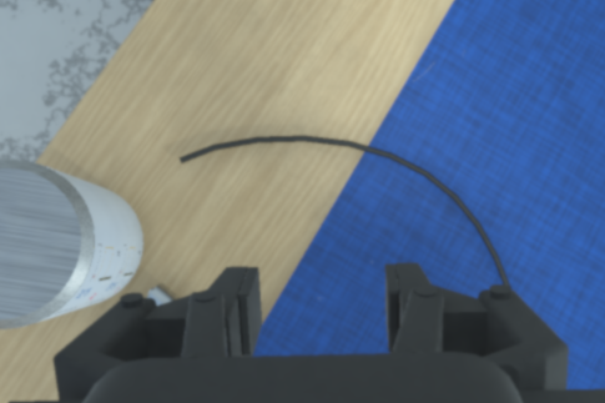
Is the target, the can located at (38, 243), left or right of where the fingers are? My answer: left.
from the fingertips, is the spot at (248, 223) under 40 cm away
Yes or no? yes
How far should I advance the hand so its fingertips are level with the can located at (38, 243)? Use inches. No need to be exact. 4 in forward.
